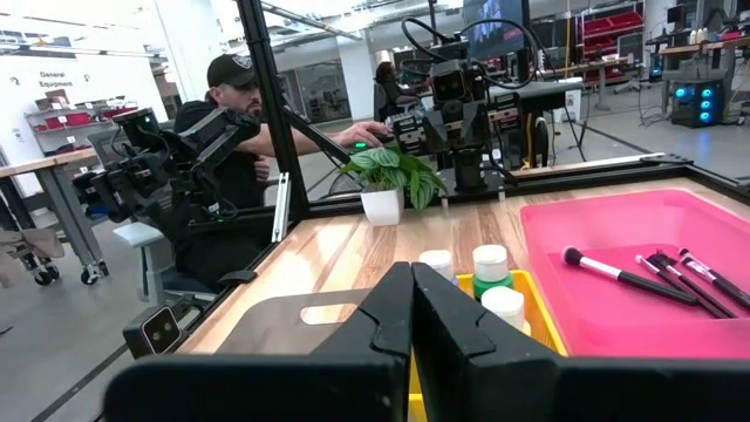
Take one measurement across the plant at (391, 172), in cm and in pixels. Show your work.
Actual span ≈ 15.0 cm
Edges: (357, 154), (432, 194)
Apparent span = √((432 - 357)² + (194 - 154)²) = 85 px
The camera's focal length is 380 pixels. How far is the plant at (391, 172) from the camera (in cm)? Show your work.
Depth = focal length · actual span / apparent span = 380 · 15.0 / 85 = 67.1 cm
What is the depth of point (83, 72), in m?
4.10
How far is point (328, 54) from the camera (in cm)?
454.6
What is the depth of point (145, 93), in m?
4.66
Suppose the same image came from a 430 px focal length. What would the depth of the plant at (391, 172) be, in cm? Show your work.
Depth = focal length · actual span / apparent span = 430 · 15.0 / 85 = 75.9 cm
